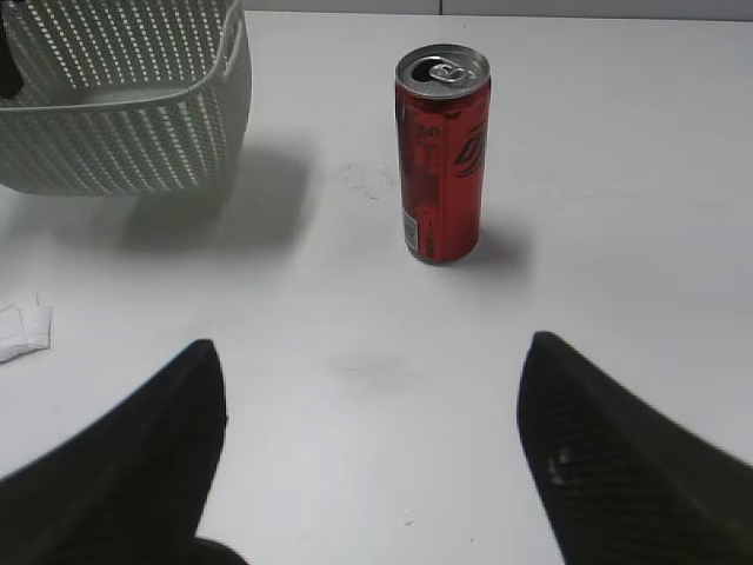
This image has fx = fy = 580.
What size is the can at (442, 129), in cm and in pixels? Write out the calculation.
Actual span ≈ 14.1 cm
Endpoints: (442, 45), (442, 261)
Apparent span = 261 - 45 = 216 px
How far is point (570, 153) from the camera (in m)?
0.467
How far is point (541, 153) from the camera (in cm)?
47.0
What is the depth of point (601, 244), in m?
0.402
